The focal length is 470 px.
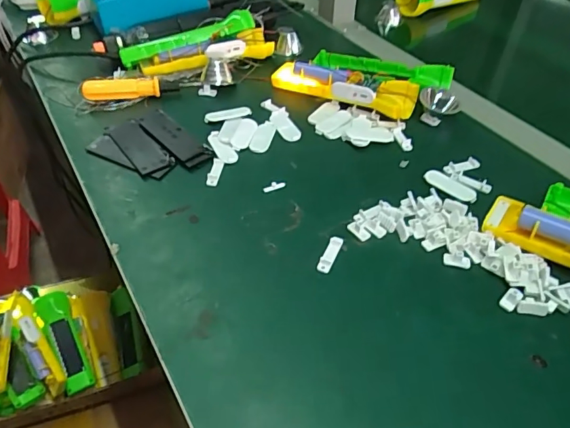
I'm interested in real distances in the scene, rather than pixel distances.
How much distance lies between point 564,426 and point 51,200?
161.6 centimetres

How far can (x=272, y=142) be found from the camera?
0.479 metres

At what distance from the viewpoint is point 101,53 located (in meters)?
0.577

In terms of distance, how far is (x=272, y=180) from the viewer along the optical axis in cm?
43.1

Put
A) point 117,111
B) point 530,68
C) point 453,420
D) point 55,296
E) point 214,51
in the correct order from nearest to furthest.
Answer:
1. point 453,420
2. point 117,111
3. point 214,51
4. point 55,296
5. point 530,68

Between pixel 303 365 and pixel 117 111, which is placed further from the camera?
pixel 117 111

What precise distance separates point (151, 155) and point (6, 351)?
0.472 meters

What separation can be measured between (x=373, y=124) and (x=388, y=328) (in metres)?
0.251

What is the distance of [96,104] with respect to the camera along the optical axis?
519 millimetres

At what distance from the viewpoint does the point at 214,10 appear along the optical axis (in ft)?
2.014

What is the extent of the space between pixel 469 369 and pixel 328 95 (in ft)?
1.093

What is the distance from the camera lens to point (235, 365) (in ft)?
1.009

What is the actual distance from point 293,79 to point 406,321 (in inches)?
12.68

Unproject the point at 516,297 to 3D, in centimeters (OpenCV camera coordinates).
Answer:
(16.8, 6.1, 33.9)

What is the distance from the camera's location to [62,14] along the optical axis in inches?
25.24

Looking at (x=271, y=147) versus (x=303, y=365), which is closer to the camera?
(x=303, y=365)

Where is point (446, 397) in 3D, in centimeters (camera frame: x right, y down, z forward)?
(10.1, 11.5, 29.3)

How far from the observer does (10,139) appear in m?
1.526

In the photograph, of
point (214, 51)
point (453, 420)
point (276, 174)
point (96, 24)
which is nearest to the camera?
point (453, 420)

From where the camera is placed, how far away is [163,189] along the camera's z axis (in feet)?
1.406

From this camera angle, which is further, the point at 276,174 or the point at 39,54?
the point at 39,54

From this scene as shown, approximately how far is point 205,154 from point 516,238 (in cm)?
28.5

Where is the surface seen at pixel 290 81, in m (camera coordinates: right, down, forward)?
(0.007, -0.154, 0.542)
